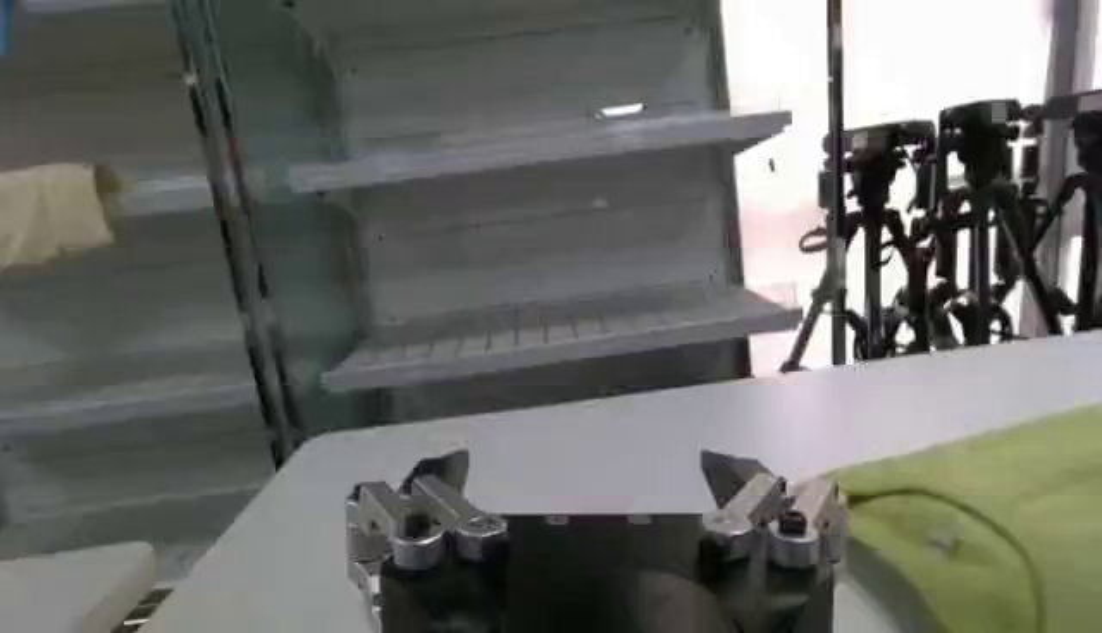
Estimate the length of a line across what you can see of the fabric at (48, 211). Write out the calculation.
True size ~ 15.2 cm
Edge pixels: (41, 167), (57, 259)
Size in pixels = sqrt((57 - 41)**2 + (259 - 167)**2) = 93 px
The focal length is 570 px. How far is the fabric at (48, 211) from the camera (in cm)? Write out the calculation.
Distance from the camera = focal length * true size / size in pixels = 570 * 15.2 / 93 = 93.2 cm
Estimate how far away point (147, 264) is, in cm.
128.8
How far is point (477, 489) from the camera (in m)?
0.43
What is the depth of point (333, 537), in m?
0.39
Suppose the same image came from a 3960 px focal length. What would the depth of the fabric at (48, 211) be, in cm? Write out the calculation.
Distance from the camera = focal length * true size / size in pixels = 3960 * 15.2 / 93 = 647.2 cm
